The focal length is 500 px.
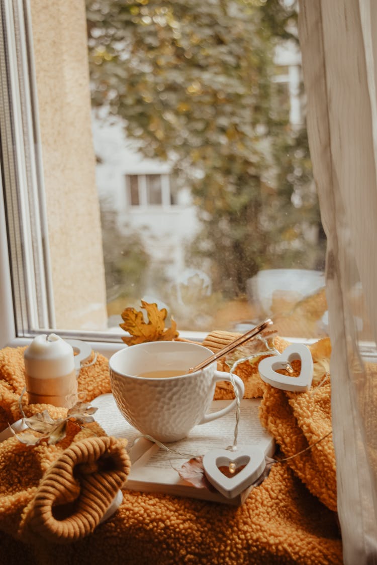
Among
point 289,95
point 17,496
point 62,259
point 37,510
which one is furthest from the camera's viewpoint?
point 62,259

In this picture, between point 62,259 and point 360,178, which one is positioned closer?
point 360,178

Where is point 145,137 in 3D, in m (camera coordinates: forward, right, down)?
(1.05, -0.09, -0.30)

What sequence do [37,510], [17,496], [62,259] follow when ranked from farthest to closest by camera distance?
1. [62,259]
2. [17,496]
3. [37,510]

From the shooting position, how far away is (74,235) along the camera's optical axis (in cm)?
112

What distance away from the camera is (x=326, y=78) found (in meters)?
0.47

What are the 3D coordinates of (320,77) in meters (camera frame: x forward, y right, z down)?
(0.47, 0.12, -0.19)

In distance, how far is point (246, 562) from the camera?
50cm

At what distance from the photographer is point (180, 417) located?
61 centimetres

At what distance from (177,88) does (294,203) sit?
13.8 inches

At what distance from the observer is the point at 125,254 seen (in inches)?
42.8

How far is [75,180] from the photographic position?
1.09 meters

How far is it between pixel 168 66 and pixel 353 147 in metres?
0.68

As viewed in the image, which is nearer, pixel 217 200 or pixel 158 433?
pixel 158 433

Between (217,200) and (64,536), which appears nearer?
(64,536)

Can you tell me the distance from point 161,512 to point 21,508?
0.15m

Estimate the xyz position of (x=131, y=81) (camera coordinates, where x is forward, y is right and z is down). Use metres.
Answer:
(1.06, -0.12, -0.43)

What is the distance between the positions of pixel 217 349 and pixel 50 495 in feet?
1.17

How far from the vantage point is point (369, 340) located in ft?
1.60

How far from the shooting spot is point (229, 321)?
100cm

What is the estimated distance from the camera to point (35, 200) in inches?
41.2

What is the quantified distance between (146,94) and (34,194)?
0.32 metres

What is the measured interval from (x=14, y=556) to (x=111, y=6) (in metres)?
0.98
